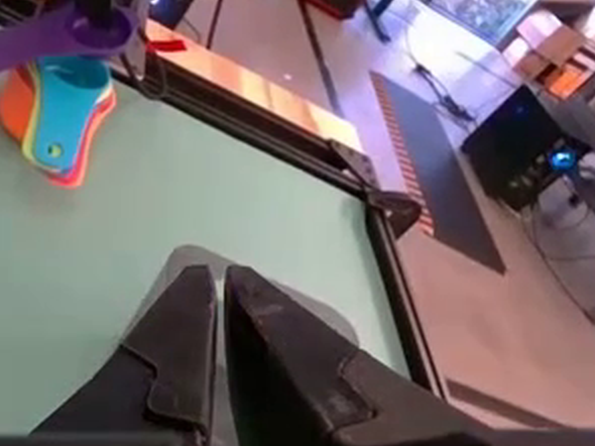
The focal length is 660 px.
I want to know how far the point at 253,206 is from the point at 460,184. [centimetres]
283.0
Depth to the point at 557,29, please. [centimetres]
450.4
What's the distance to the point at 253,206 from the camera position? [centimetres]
60.2
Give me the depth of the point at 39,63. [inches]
17.0
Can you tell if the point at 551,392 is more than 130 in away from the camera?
No
